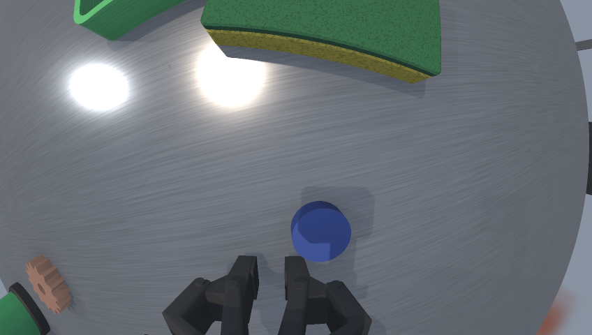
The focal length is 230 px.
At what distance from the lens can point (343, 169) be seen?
11.7cm

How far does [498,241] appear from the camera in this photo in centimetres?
13.7

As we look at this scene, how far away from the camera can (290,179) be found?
0.380ft

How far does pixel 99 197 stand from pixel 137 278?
0.202 feet

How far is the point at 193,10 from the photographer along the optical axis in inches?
3.88

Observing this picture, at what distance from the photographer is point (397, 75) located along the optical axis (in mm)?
105

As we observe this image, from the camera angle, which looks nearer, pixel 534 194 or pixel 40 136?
pixel 40 136

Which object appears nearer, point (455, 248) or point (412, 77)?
point (412, 77)

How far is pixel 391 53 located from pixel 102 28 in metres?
0.15

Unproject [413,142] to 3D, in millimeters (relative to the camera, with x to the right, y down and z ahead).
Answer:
(68, -15, 118)

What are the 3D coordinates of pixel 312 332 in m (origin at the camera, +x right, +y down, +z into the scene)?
(0.012, 0.118, 0.132)

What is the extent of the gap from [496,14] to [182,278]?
321 mm

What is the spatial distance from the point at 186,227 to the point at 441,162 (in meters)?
0.16

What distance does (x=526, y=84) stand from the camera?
12.0 centimetres

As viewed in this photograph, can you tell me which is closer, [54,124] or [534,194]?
[54,124]

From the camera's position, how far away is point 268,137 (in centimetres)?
11.2

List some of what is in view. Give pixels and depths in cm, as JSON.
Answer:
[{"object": "cap", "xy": [320, 232], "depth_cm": 10.7}]

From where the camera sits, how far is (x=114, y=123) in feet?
0.34
